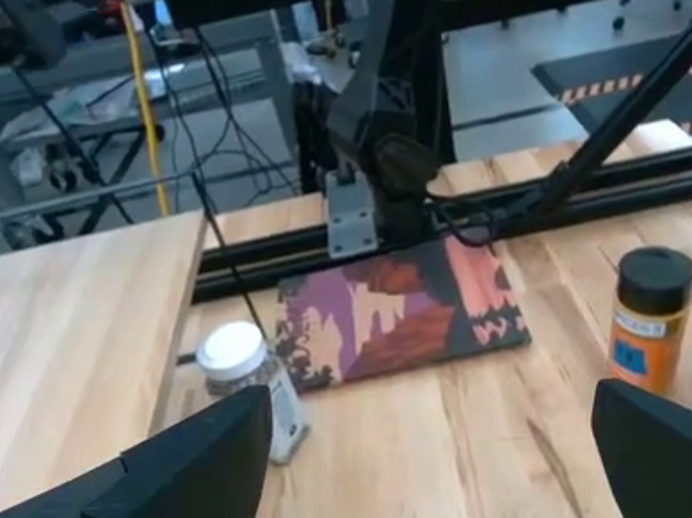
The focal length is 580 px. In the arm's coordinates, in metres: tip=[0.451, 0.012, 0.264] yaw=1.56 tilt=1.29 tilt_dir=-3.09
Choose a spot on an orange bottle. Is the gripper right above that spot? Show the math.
Orange bottle: at (655, 267)
Going straight down, the gripper lands: below the picture
Gap right in the picture ≈ 0.129 m
Gap up in the picture ≈ 0.225 m
Picture right, in the arm's axes = (cos(yaw), sin(yaw)) = (cos(1.56), sin(1.56)) = (0.011, 1.000)
Picture up, in the arm's axes = (-sin(yaw), cos(yaw)) = (-1.000, 0.011)
Move = gap right × picture right + gap up × picture up = 0.129 × (0.011, 1.000) + 0.225 × (-1.000, 0.011) = (-0.224, 0.131) m
Goal = tip + move = (0.451, 0.012) + (-0.224, 0.131) = (0.227, 0.143) m
Length of the move = √((-0.224)² + 0.131²) = 0.259 m
Lined up (within 0.02 m)? 0.259 ≥ 0.02, so no
